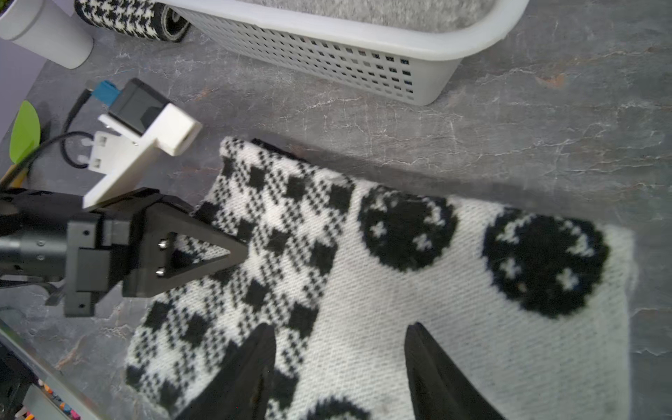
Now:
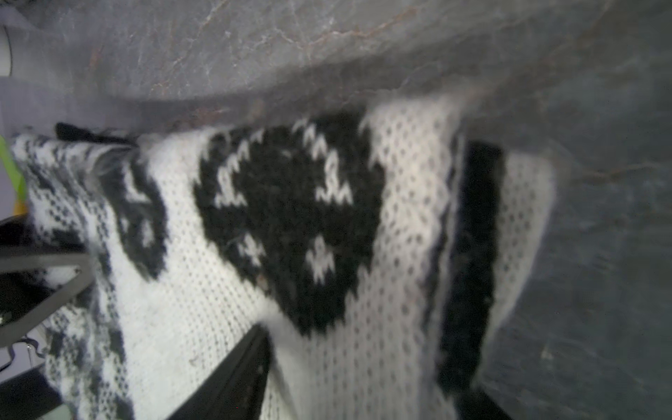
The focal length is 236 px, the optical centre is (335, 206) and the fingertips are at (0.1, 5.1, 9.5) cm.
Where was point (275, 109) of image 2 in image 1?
[347, 157]
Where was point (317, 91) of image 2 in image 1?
[372, 155]
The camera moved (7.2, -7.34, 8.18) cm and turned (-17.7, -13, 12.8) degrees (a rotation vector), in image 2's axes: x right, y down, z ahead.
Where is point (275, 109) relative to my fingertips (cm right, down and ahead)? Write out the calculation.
In image 1: (347, 157)
Lens distortion: small
With the camera's turn undone = (347, 157) rotated by (17.7, 13, -12.8) degrees = (385, 61)
Disparity in x = 385 - 275 = 110 px
Pixels from centre = 385 - 335 = 50 px
Depth = (focal length × move right - pixels from centre × move ahead) / disparity = (236 × 7.2 - 50 × 8.18) / 110 = (1699.2 - 409) / 110 = 1290.2 / 110 = 11.7 cm
Right of the camera ≈ -3.0 cm
Down from the camera ≈ -4.5 cm
Offset = (right, down, depth) - fingertips = (-3.0, -4.5, 11.7) - (0.1, 5.1, 9.5) = (-3.1, -9.6, 2.2) cm
Between the fingers? no
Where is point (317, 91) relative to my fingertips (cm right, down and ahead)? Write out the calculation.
In image 1: (372, 155)
Lens distortion: small
With the camera's turn undone = (372, 155) rotated by (17.7, 13, -12.8) degrees = (415, 49)
Disparity in x = 415 - 317 = 98 px
Pixels from centre = 415 - 335 = 80 px
Depth = (focal length × move right - pixels from centre × move ahead) / disparity = (236 × 7.2 - 80 × 8.18) / 98 = (1699.2 - 654.4) / 98 = 1044.8 / 98 = 10.7 cm
Right of the camera ≈ -0.8 cm
Down from the camera ≈ -4.9 cm
Offset = (right, down, depth) - fingertips = (-0.8, -4.9, 10.7) - (0.1, 5.1, 9.5) = (-0.9, -10.0, 1.2) cm
Between the fingers? no
